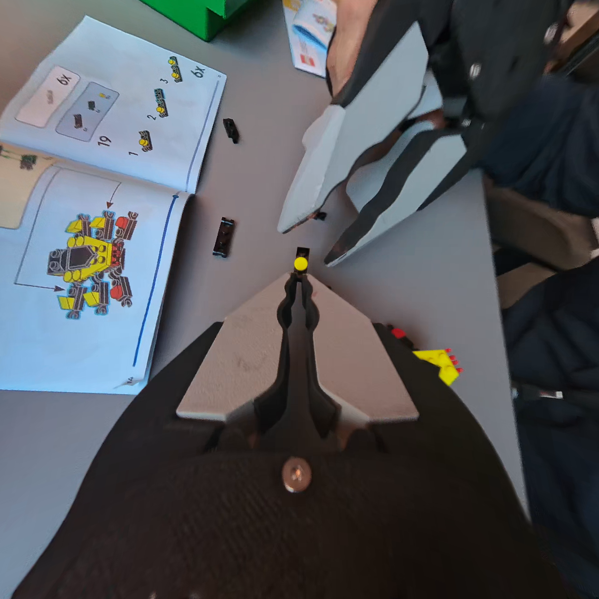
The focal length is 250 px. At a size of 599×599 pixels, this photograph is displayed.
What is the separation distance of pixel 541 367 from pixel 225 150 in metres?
0.382

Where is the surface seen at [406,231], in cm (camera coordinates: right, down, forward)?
(10.0, -6.4, 23.4)

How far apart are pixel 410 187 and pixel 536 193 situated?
32.4 cm

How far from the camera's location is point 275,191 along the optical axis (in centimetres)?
19.6

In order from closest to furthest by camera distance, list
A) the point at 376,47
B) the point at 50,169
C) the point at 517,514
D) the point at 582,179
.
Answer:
the point at 517,514
the point at 376,47
the point at 50,169
the point at 582,179

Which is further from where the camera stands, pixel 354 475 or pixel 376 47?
pixel 376 47

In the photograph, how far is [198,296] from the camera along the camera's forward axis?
149 mm

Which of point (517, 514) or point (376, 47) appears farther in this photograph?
point (376, 47)

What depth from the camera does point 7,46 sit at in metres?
0.161

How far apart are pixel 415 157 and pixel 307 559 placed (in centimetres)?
16.8

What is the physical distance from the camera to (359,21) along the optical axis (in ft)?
0.422

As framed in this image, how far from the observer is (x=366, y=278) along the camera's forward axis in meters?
0.198

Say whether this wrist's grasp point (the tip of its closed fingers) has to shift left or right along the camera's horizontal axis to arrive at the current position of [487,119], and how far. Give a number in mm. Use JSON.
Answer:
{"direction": "right", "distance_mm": 102}

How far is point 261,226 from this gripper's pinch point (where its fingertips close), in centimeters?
5.4

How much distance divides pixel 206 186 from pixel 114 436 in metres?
0.163

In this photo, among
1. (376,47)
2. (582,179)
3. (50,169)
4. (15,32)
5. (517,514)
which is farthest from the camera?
(582,179)

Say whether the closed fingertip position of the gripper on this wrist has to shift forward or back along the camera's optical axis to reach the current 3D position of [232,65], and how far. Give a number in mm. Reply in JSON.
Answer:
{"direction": "forward", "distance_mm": 74}

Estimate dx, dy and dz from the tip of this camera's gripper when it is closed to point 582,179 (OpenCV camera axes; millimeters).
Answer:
(322, -122, 134)

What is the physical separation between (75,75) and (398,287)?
271 mm

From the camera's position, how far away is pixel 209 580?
38 millimetres

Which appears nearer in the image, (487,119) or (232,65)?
(487,119)

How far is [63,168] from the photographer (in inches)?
5.18

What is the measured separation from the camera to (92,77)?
0.563 feet

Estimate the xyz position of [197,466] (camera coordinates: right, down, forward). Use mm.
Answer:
(-21, 34, 51)

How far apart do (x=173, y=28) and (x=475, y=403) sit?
39.9 cm

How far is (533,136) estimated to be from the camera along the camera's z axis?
284mm

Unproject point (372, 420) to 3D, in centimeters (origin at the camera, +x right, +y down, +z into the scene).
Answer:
(1.9, 3.0, 6.4)
